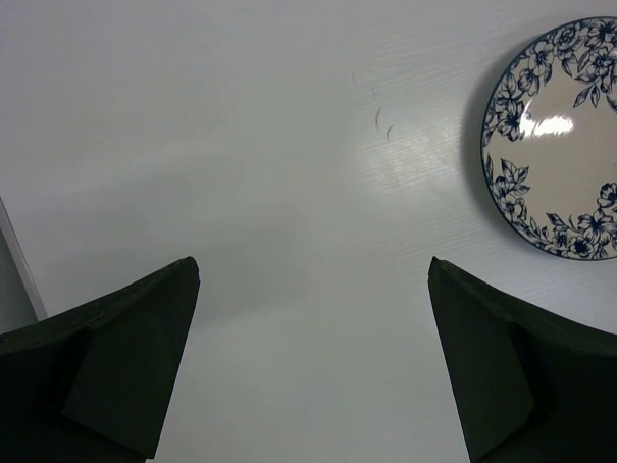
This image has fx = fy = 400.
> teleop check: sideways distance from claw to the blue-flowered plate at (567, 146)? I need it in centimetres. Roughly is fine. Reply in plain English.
The off-center distance of the blue-flowered plate at (567, 146) from the gripper centerline is 23 centimetres to the right.
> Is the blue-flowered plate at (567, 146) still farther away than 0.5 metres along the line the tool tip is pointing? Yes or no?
no
